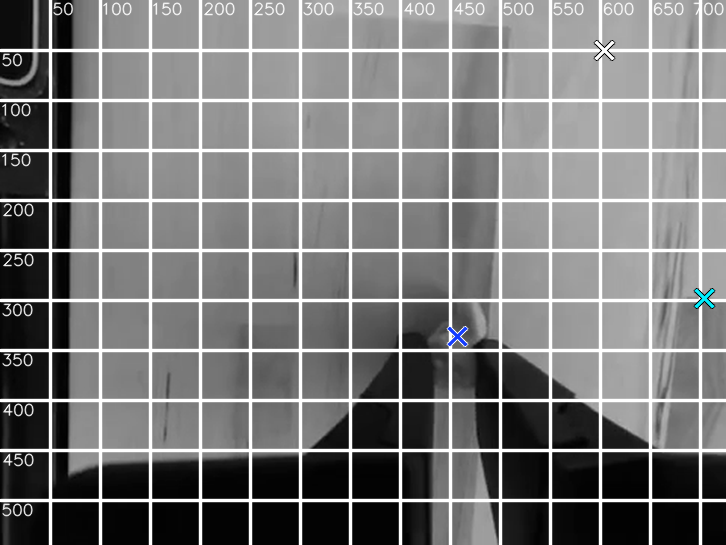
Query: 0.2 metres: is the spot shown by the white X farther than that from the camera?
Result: No
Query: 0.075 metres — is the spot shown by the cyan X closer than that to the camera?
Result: No
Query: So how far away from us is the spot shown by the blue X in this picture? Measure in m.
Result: 0.100
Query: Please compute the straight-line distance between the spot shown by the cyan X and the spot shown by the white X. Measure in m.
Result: 0.058
